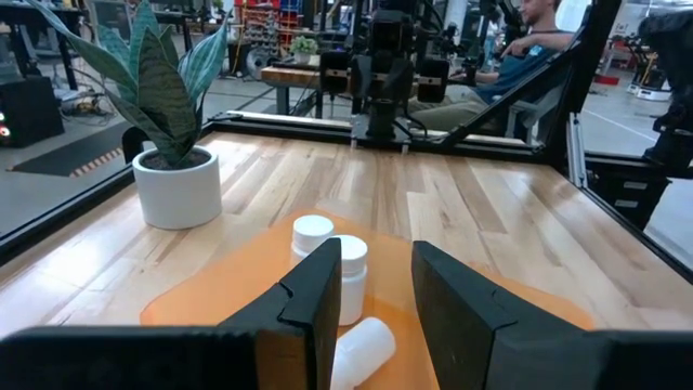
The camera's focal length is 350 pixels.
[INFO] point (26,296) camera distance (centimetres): 30.7
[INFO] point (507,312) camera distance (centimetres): 6.3
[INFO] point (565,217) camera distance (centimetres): 53.6
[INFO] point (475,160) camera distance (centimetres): 74.0
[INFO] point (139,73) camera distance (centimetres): 31.9
